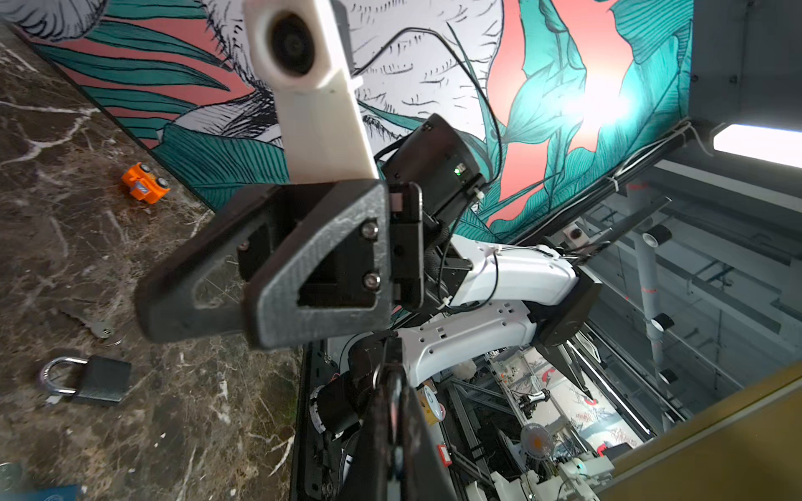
Euclidean distance to the dark padlock from fingertips = 259 mm
the key located at (98, 327) approach depth from the gripper tips = 129 mm
lateral move to align with the key located at (98, 327) = 254 mm to the left
